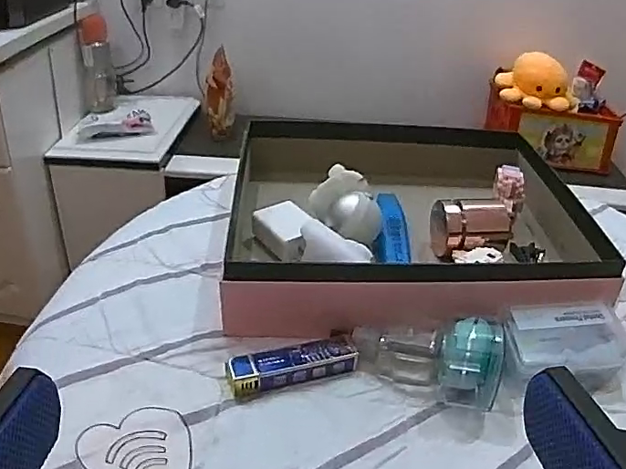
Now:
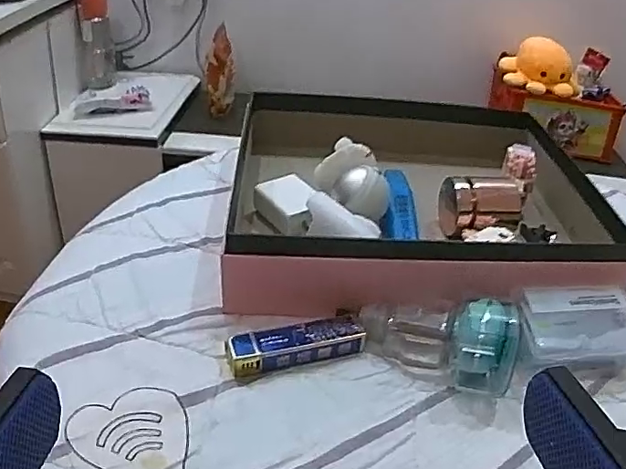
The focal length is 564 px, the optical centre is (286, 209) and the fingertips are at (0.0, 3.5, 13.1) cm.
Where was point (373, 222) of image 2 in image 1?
[365, 246]
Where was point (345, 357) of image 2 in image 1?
[339, 376]
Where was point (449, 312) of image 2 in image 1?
[437, 331]
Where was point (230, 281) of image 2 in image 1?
[229, 305]
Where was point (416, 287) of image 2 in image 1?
[407, 308]
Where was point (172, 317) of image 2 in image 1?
[174, 341]
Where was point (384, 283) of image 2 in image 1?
[376, 304]
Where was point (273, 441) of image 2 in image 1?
[271, 455]
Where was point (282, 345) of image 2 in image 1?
[279, 365]
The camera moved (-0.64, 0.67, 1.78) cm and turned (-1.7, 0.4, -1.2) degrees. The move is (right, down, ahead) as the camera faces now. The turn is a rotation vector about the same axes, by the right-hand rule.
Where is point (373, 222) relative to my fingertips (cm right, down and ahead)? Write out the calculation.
In image 1: (365, 246)
Lens distortion: small
Corrected for the turn = (365, 246) rotated by (1.7, -0.4, 1.2) degrees = (360, 231)
Disparity in x = 360 − 373 = -13 px
Pixels from centre = 360 − 286 = 74 px
Depth = (focal length × move right − pixels from centre × move ahead) / disparity = (564 × (-0.64) − 74 × 1.78) / (-13) = (-360.96 − 131.72) / (-13) = -492.68 / (-13) = 37.9 cm
Right of the camera = (x − centre x) × depth / focal length = (373 − 286) × 37.9 / 564 = 5.8 cm
Down from the camera = (y − centre y) × depth / focal length = (222 − 209) × 37.9 / 564 = 0.9 cm
Offset = (right, down, depth) − fingertips = (5.8, 0.9, 37.9) − (0.0, 3.5, 13.1) = (5.8, -2.6, 24.8) cm
Between the fingers? no
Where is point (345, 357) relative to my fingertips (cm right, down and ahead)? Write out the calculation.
In image 1: (339, 376)
Lens distortion: small
Corrected for the turn = (339, 376) rotated by (1.7, -0.4, 1.2) degrees = (331, 359)
Disparity in x = 331 − 345 = -14 px
Pixels from centre = 331 − 286 = 45 px
Depth = (focal length × move right − pixels from centre × move ahead) / disparity = (564 × (-0.64) − 45 × 1.78) / (-14) = (-360.96 − 80.1) / (-14) = -441.06 / (-14) = 31.5 cm
Right of the camera ≈ 3.4 cm
Down from the camera ≈ 8.5 cm
Offset = (right, down, depth) − fingertips = (3.4, 8.5, 31.5) − (0.0, 3.5, 13.1) = (3.4, 5.0, 18.4) cm
Between the fingers? no
